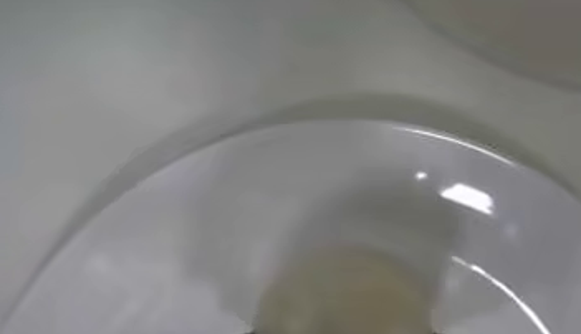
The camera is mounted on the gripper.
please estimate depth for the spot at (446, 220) Approximately 24.2 centimeters.
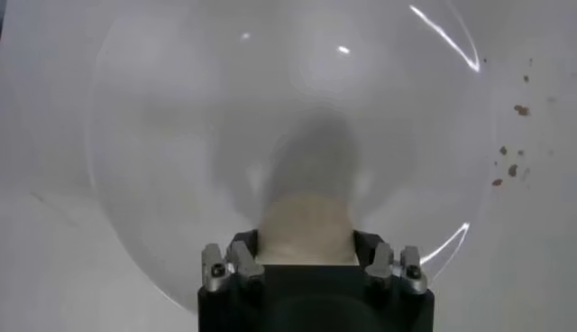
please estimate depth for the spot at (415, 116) Approximately 25.8 centimeters.
